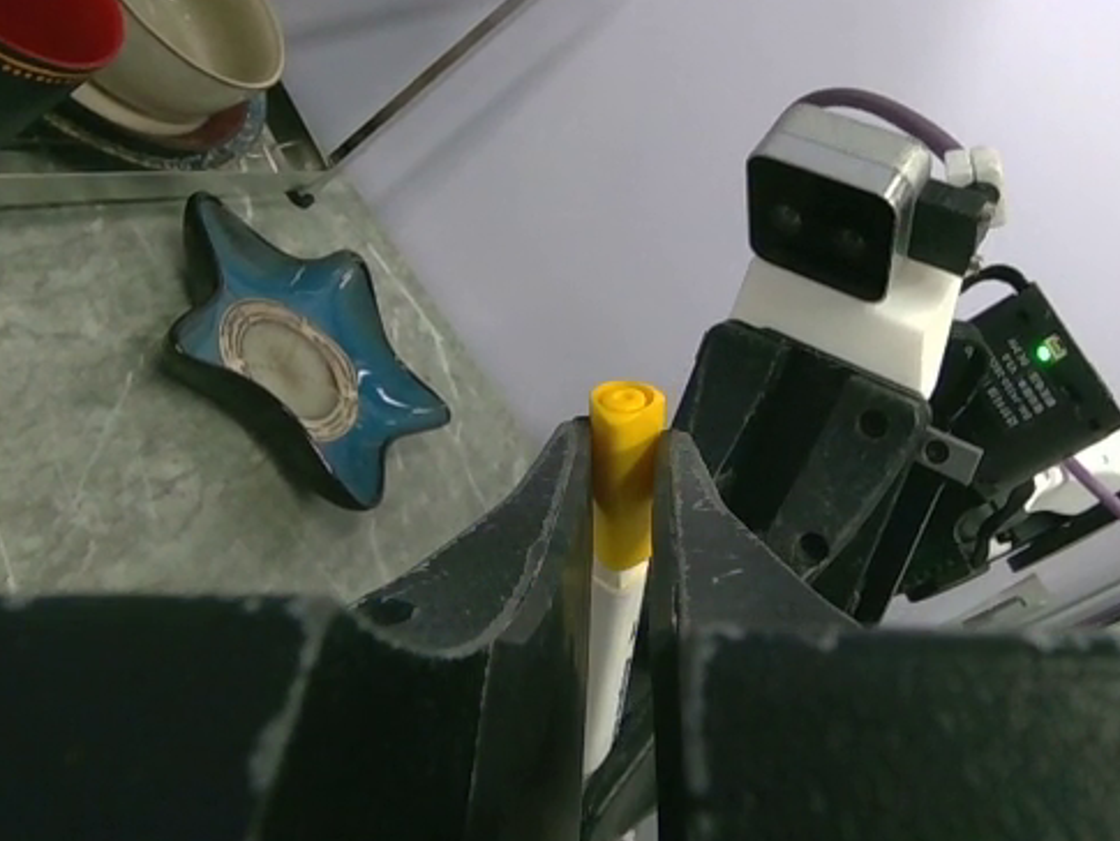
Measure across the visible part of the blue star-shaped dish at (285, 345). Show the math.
Physical size ≈ 17.8 cm
Edge pixels: (184, 244), (405, 434)
Size in pixels = √((405 − 184)² + (434 − 244)²) = 291 px
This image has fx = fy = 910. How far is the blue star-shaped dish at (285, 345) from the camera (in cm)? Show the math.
Depth = focal length × physical size ÷ size in pixels = 910 × 17.8 ÷ 291 = 55.7 cm
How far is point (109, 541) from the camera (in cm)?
41.4
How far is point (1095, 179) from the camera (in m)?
0.731
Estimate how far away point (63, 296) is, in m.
0.467
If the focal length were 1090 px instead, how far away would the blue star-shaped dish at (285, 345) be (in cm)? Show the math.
Depth = focal length × physical size ÷ size in pixels = 1090 × 17.8 ÷ 291 = 66.7 cm
